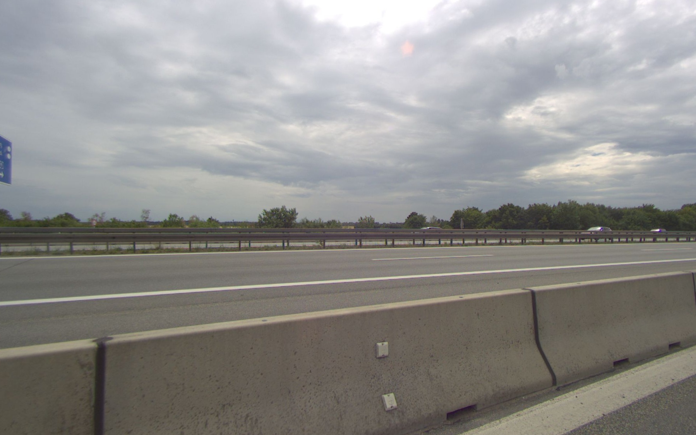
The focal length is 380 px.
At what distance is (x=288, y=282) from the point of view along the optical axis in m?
8.25

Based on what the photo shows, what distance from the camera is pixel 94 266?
1007 cm

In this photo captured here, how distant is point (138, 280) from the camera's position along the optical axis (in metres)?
8.41

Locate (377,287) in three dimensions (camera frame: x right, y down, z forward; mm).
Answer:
(609, 1378, 7822)

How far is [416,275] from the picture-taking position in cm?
962

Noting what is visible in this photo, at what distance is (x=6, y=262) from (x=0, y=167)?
117ft

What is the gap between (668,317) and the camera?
15.8ft

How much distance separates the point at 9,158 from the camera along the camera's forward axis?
38.6 metres

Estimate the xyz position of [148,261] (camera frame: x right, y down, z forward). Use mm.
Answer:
(-5884, 1243, 11374)

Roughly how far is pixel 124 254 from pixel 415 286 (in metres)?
10.2

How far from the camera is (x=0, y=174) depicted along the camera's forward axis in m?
36.5

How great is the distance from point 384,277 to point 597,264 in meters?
7.99

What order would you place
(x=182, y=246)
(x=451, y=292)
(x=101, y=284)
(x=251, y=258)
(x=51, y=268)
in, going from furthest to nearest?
(x=182, y=246)
(x=251, y=258)
(x=51, y=268)
(x=101, y=284)
(x=451, y=292)

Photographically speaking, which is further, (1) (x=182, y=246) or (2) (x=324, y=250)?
(1) (x=182, y=246)

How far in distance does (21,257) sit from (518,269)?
15.0 metres

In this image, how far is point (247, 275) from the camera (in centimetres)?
920

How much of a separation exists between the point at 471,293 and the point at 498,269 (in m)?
3.97

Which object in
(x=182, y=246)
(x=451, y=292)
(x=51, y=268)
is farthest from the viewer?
(x=182, y=246)

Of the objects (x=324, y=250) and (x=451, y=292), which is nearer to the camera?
(x=451, y=292)

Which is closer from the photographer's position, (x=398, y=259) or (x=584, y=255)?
(x=398, y=259)

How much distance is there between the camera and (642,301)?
184 inches

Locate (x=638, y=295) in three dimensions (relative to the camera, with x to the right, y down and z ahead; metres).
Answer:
(3.57, 0.92, 4.60)

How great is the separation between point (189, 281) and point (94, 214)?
47.4 metres
